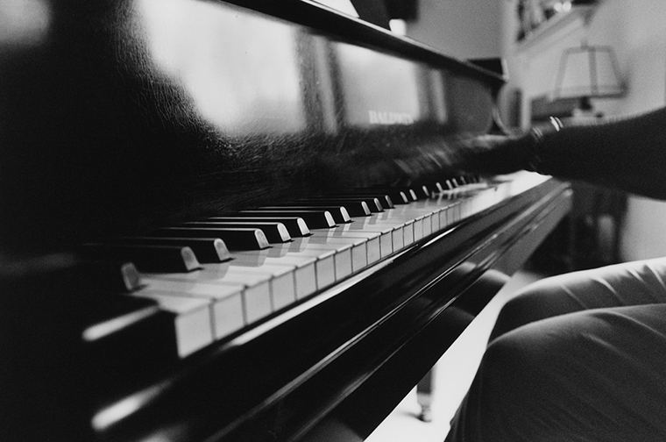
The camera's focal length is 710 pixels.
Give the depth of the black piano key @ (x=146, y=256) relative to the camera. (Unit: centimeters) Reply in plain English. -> The image puts the black piano key @ (x=146, y=256) at a depth of 53.6cm.
